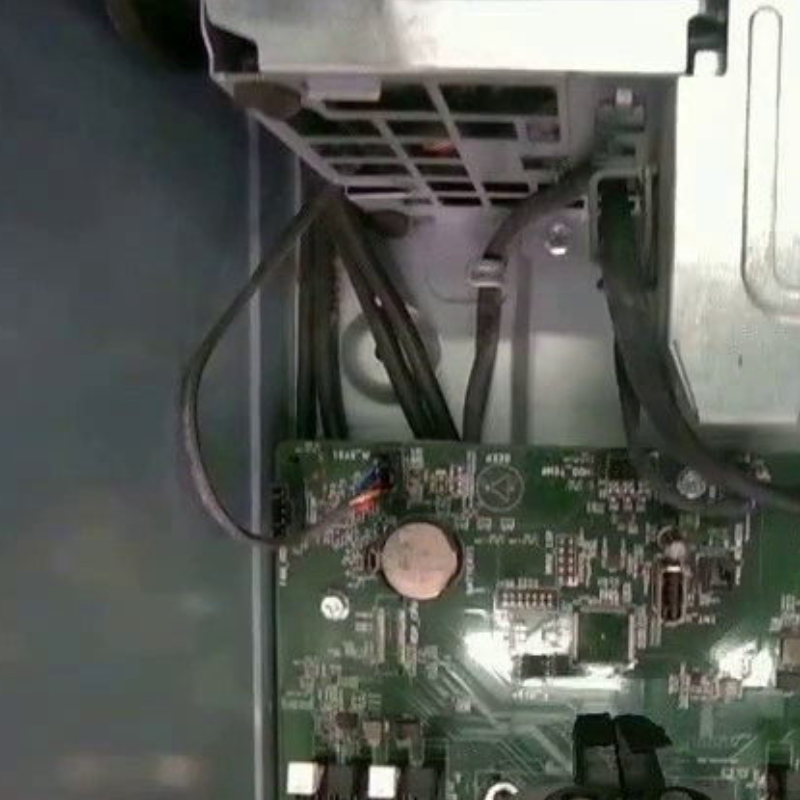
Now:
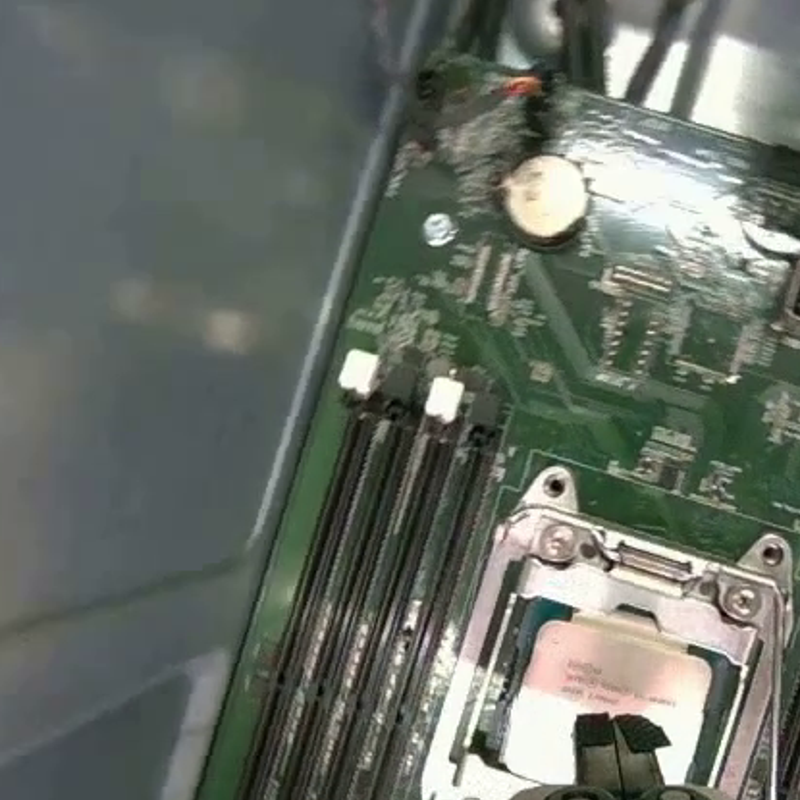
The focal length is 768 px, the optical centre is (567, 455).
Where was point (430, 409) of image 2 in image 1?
[373, 791]
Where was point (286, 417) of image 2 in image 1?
out of view
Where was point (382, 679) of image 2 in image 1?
out of view
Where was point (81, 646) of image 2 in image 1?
out of view
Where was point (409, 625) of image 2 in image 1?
out of view
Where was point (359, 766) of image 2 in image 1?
out of view
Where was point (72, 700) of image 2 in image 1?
out of view
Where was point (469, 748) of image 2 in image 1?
out of view
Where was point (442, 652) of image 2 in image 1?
out of view
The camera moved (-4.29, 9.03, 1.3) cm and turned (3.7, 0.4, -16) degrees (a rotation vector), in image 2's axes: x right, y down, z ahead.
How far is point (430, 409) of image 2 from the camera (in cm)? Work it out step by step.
Match in image 1: (373, 791)
Lens distortion: small
With the camera's turn undone = (373, 791) rotated by (-3.7, -0.4, 16) degrees = (267, 782)
Disparity in y = 782 - 409 = 373 px
Pixels from centre = 782 - 455 = 327 px
Depth = (focal length * move down - pixels from centre * move ahead) / disparity = (768 * 9.03 - 327 * 1.3) / 373 = (6935.04 - 425.1) / 373 = 6509.94 / 373 = 17.5 cm
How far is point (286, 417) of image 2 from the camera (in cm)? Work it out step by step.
Match in image 1: out of view, so can't triangulate
Estimated depth ≈ 18.2 cm
